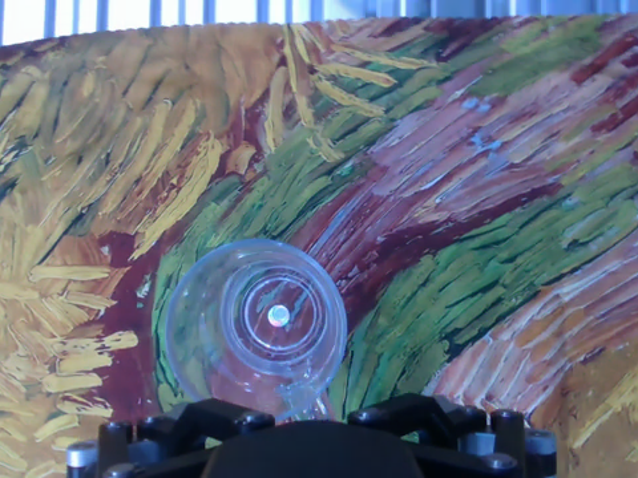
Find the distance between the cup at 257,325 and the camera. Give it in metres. ~0.422 metres
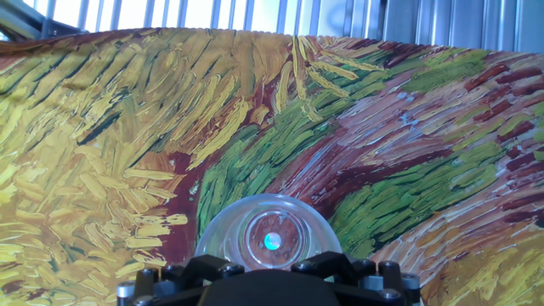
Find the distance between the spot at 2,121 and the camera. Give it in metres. ~0.445 metres
